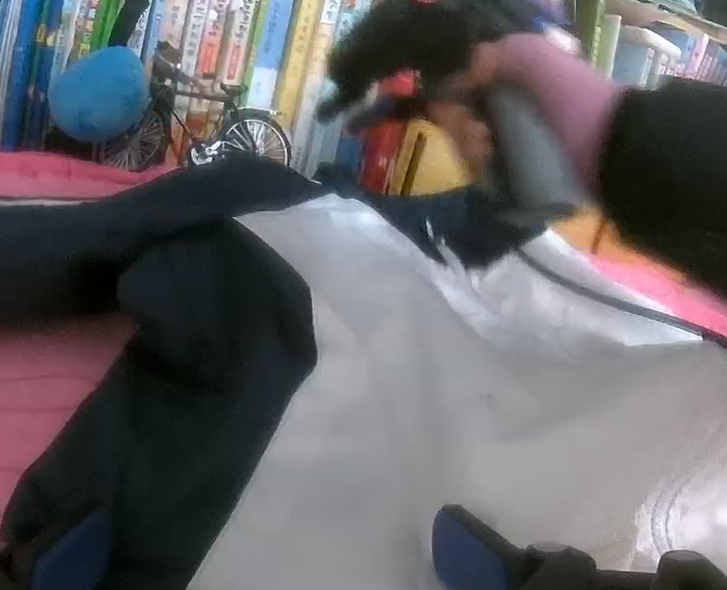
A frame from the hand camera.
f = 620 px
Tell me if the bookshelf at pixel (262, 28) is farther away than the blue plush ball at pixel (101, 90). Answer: yes
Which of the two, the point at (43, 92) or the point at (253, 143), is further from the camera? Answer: the point at (253, 143)
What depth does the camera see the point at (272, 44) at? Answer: around 20 inches
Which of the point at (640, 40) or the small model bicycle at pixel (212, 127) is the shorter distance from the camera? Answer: the small model bicycle at pixel (212, 127)
